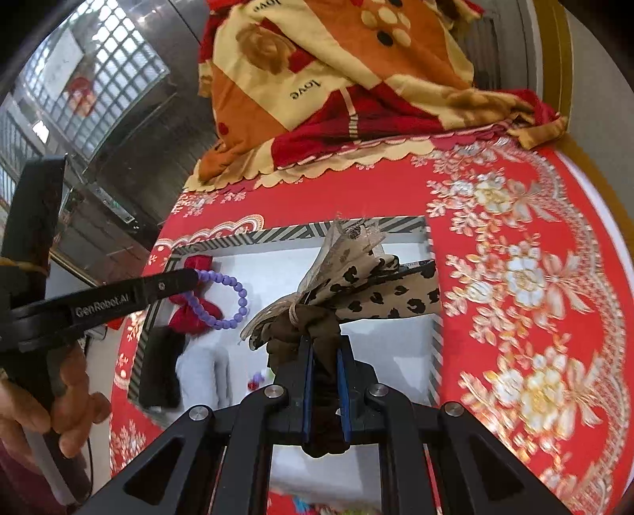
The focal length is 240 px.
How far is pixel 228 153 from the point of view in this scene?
0.41m

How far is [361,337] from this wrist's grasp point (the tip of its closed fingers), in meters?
0.07

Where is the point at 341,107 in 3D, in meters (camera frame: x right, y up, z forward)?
(0.037, 0.296, 0.341)

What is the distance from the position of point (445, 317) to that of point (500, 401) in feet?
0.29

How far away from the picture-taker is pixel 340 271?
11.0cm

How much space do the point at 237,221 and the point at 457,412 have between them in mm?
349

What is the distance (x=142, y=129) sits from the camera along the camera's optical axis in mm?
528

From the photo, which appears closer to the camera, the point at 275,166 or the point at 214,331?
the point at 214,331

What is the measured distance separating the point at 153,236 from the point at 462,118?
53.43 inches

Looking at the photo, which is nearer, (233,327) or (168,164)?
(233,327)

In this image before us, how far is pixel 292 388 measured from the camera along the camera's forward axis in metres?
0.08

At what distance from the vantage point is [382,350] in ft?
0.60

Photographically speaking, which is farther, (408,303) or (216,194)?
(216,194)

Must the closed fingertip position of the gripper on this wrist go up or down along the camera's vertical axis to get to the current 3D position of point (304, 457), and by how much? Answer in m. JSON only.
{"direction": "down", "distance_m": 0.107}

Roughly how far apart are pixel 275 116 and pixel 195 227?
250 mm

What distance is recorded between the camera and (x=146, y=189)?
79.0cm

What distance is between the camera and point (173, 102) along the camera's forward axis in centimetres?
46.8

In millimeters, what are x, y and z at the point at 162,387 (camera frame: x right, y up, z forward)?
(-177, -120, 213)

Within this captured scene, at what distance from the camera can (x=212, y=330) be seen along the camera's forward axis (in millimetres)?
255

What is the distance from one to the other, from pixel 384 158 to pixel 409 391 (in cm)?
28.7

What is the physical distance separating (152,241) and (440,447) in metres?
1.38

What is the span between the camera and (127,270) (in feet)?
4.42

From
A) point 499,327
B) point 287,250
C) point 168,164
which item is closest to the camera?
point 499,327

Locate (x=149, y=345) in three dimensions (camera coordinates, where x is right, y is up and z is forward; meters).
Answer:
(-0.209, -0.079, 0.239)

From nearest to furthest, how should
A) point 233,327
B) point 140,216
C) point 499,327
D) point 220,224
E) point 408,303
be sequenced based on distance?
point 408,303, point 499,327, point 233,327, point 220,224, point 140,216

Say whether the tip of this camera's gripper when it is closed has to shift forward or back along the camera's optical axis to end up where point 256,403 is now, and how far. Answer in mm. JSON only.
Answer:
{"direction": "back", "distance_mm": 59}

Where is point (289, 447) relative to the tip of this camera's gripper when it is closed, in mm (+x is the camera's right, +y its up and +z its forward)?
(-26, -103, 40)
